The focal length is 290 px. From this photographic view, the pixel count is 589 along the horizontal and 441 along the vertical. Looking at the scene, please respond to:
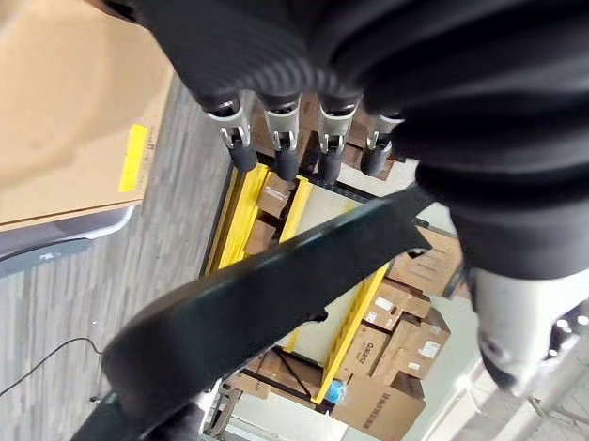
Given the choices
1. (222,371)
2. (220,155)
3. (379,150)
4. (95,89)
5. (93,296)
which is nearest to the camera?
(222,371)

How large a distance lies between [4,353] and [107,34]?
1163 mm

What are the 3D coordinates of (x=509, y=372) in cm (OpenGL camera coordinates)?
(6.2, -4.4, -8.1)

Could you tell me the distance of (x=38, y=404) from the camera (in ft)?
3.832

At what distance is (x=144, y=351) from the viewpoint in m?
0.060

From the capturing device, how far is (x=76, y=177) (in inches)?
15.19

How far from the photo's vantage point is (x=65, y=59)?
1.030ft

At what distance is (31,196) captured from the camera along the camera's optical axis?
13.33 inches

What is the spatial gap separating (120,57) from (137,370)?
427 mm

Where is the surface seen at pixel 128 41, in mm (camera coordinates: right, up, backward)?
(-202, 217, -376)

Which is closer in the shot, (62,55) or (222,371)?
(222,371)

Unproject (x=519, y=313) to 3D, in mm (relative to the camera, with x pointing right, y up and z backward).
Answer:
(55, -23, -70)

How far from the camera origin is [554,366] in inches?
3.17

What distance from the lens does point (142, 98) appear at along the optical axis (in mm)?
435

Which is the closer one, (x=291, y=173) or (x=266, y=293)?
(x=266, y=293)

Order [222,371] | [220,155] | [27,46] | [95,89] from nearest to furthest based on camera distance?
[222,371], [27,46], [95,89], [220,155]

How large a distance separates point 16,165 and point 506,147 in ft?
1.366

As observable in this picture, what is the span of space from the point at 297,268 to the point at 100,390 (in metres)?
2.055

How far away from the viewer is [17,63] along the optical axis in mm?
276

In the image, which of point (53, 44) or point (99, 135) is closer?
point (53, 44)

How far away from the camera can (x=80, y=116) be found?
35.7 cm

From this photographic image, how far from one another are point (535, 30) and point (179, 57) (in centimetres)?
8.8
